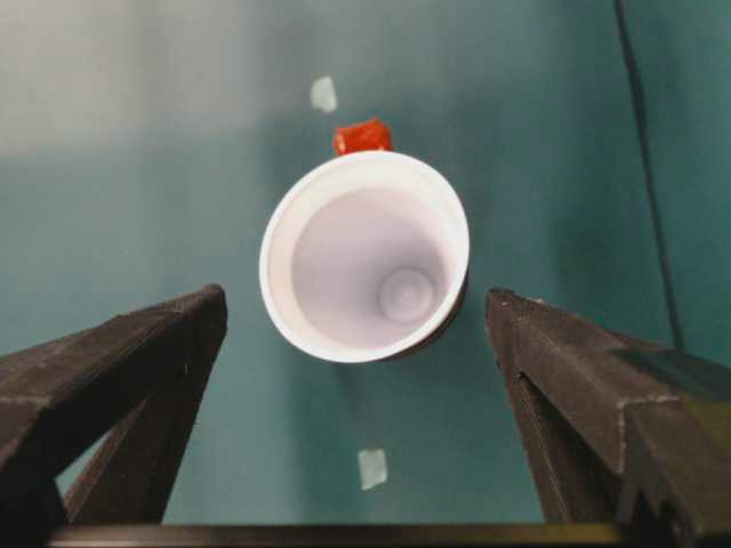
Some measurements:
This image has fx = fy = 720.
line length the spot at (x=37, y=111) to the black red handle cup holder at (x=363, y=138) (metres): 0.180
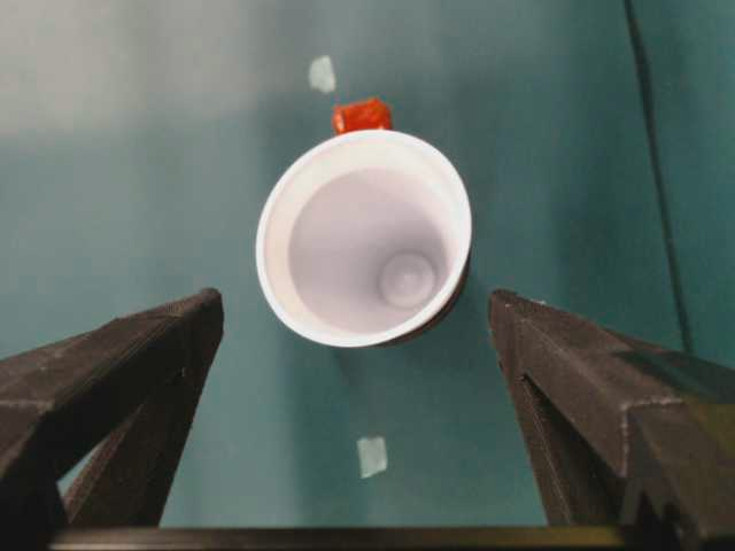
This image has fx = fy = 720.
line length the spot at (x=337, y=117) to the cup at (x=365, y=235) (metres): 0.053
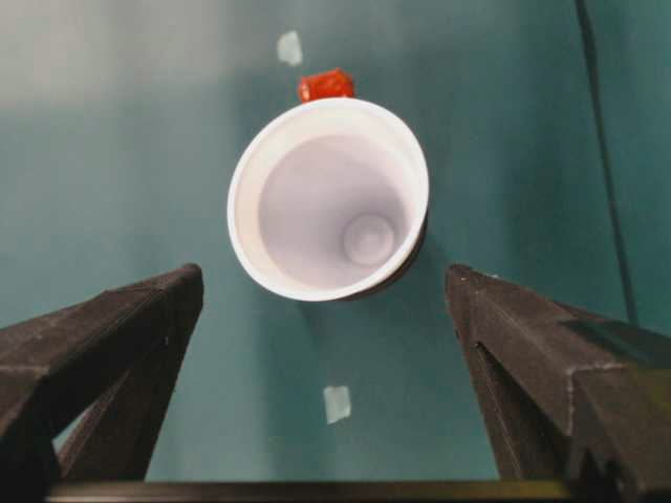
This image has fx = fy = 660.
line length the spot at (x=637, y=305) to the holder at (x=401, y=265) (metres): 0.144
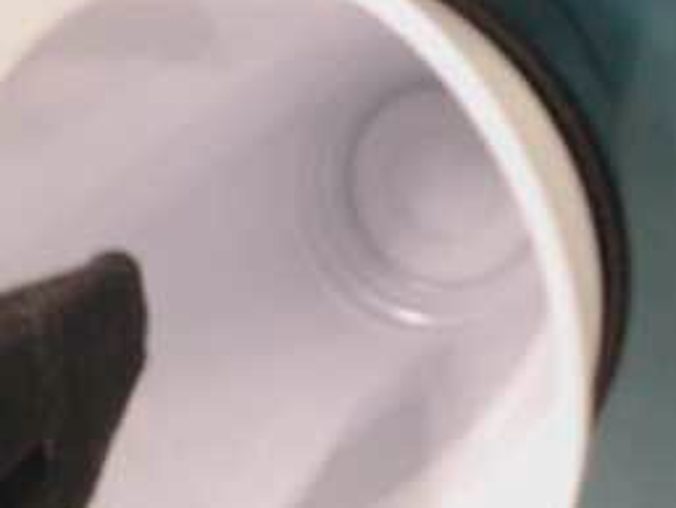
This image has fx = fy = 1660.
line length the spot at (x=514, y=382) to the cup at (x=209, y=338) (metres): 0.035
